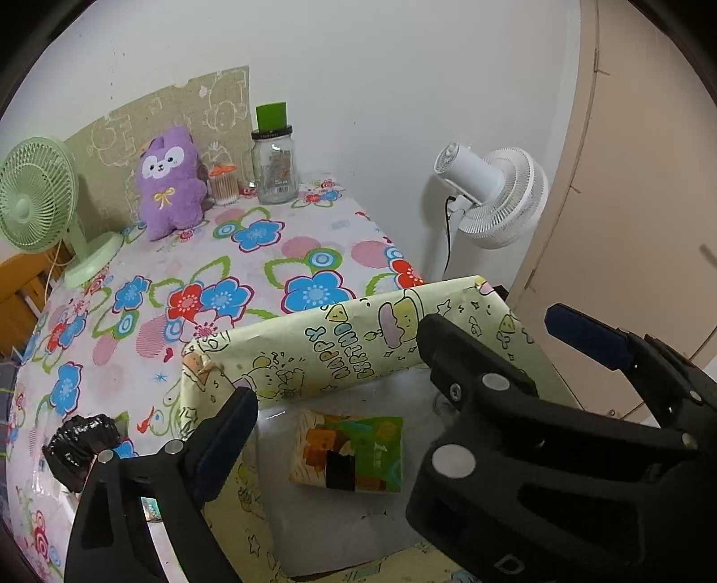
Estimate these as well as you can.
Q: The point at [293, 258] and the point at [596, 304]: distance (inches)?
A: I'd say 41.3 inches.
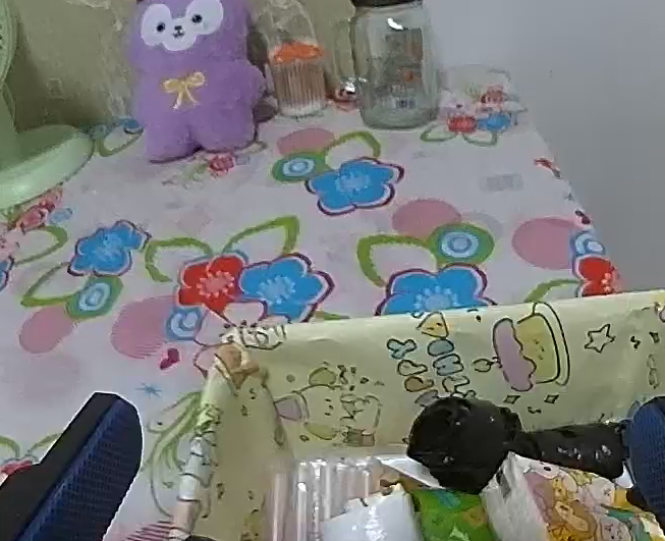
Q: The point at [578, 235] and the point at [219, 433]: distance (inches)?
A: I'd say 12.3 inches.
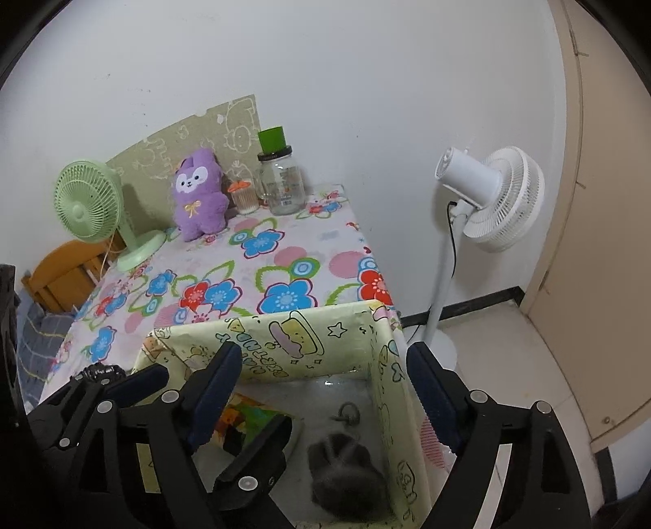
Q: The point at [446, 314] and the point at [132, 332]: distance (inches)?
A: I'd say 46.4 inches.
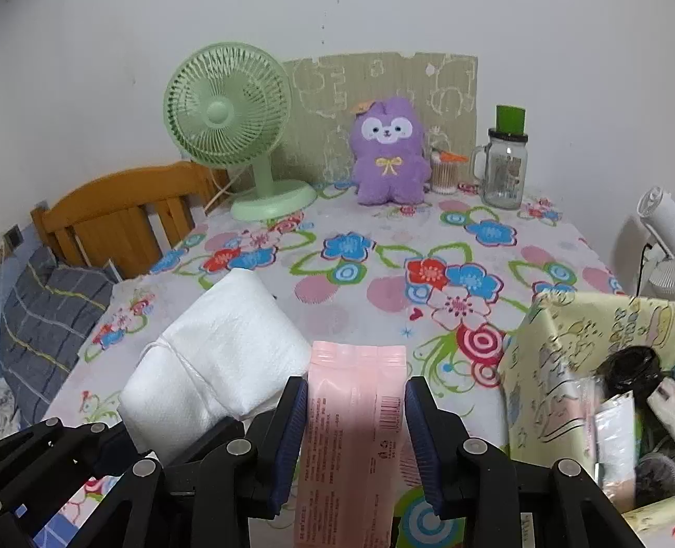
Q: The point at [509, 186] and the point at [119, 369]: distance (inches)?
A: I'd say 24.8 inches.
